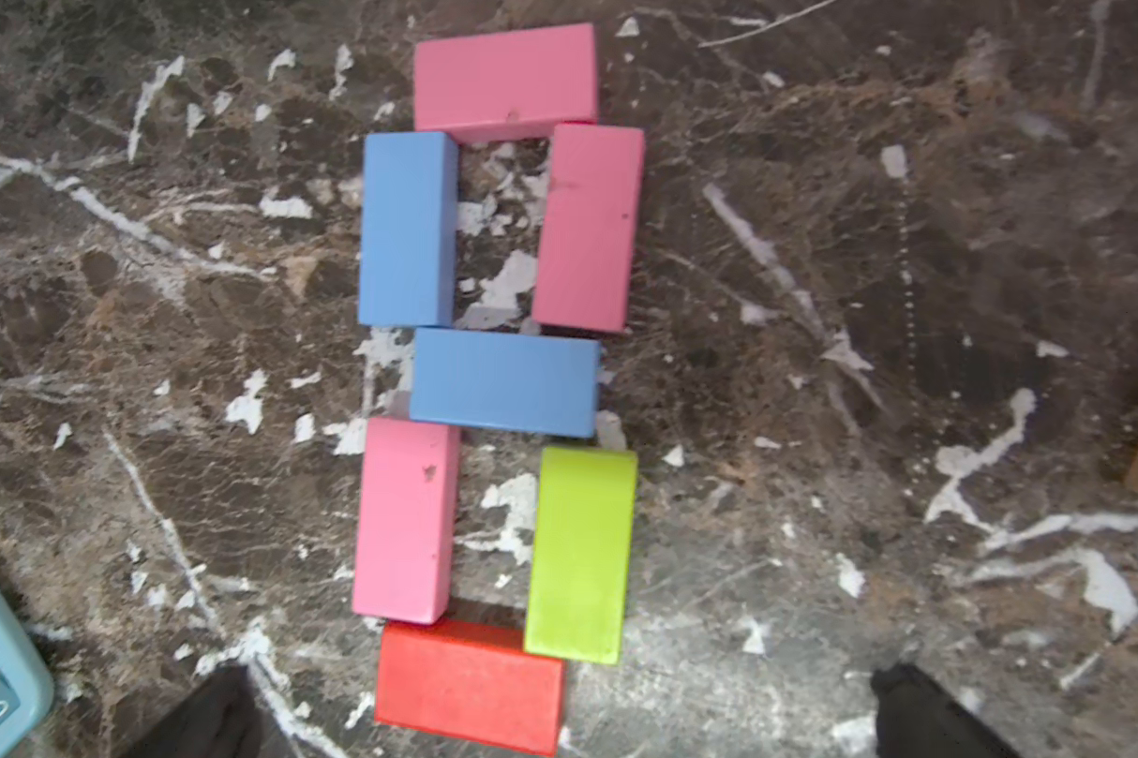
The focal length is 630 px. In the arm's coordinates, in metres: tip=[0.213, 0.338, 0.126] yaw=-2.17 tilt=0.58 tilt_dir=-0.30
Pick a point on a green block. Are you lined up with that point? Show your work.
Green block: at (578, 547)
Going straight down, the gripper lands at: (628, 552)
Error right in the image ≈ -0.016 m
Error up in the image ≈ 0.001 m
Image right, in the arm's axes = (cos(yaw), sin(yaw)) = (cos(-2.17), sin(-2.17)) = (-0.564, -0.826)
Image up, in the arm's axes = (-sin(yaw), cos(yaw)) = (0.826, -0.564)
Move = error right × image right + error up × image up = -0.016 × (-0.564, -0.826) + 0.001 × (0.826, -0.564) = (0.010, 0.013) m
New position = tip + move = (0.213, 0.338) + (0.010, 0.013) = (0.223, 0.351) m
Distance to move = √(0.010² + 0.013²) = 0.016 m
Lined up (within 0.02 m)? 0.016 < 0.02, so yes
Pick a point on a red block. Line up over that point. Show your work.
Red block: at (459, 680)
Going straight down, the gripper lands at: (628, 552)
Error right in the image ≈ -0.055 m
Error up in the image ≈ -0.040 m
Image right, in the arm's axes = (cos(yaw), sin(yaw)) = (cos(-2.17), sin(-2.17)) = (-0.564, -0.826)
Image up, in the arm's axes = (-sin(yaw), cos(yaw)) = (0.826, -0.564)
Move = error right × image right + error up × image up = -0.055 × (-0.564, -0.826) + (-0.040) × (0.826, -0.564) = (-0.002, 0.068) m
New position = tip + move = (0.213, 0.338) + (-0.002, 0.068) = (0.211, 0.406) m
Distance to move = √((-0.002)² + 0.068²) = 0.068 m
Lined up already (within 0.02 m)? 0.068 ≥ 0.02, so no
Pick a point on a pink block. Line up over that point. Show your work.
Pink block: at (497, 87)
Going straight down, the gripper lands at: (628, 552)
Error right in the image ≈ -0.042 m
Error up in the image ≈ 0.137 m
Image right, in the arm's axes = (cos(yaw), sin(yaw)) = (cos(-2.17), sin(-2.17)) = (-0.564, -0.826)
Image up, in the arm's axes = (-sin(yaw), cos(yaw)) = (0.826, -0.564)
Move = error right × image right + error up × image up = -0.042 × (-0.564, -0.826) + 0.137 × (0.826, -0.564) = (0.137, -0.043) m
New position = tip + move = (0.213, 0.338) + (0.137, -0.043) = (0.350, 0.295) m
Distance to move = √(0.137² + (-0.043)²) = 0.144 m
Lined up already (within 0.02 m)? 0.144 ≥ 0.02, so no
